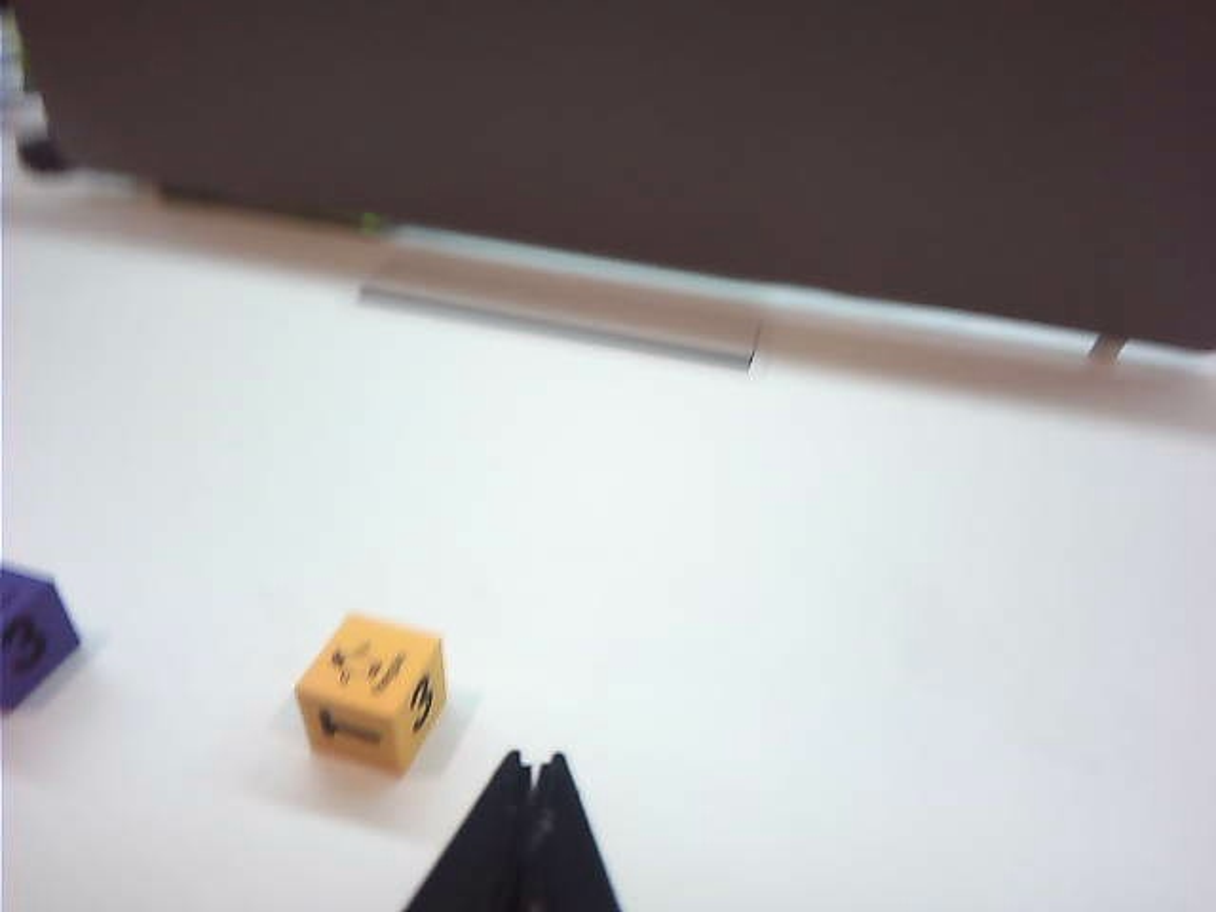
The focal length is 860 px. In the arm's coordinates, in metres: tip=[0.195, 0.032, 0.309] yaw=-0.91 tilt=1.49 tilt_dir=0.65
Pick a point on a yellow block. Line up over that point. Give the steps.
Yellow block: at (373, 692)
Going straight down, the gripper lands: below the picture
Gap right in the picture ~ -0.086 m
Gap up in the picture ~ 0.195 m
Picture right, in the arm's axes = (cos(yaw), sin(yaw)) = (cos(-0.91), sin(-0.91)) = (0.614, -0.790)
Picture up, in the arm's axes = (-sin(yaw), cos(yaw)) = (0.790, 0.614)
Move = gap right * picture right + gap up * picture up = -0.086 * (0.614, -0.790) + 0.195 * (0.790, 0.614) = (0.101, 0.188) m
Goal = tip + move = (0.195, 0.032) + (0.101, 0.188) = (0.296, 0.220) m
Distance to move = sqrt(0.101**2 + 0.188**2) = 0.213 m
Lined up before moving (within 0.02 m)? 0.213 >= 0.02, so no
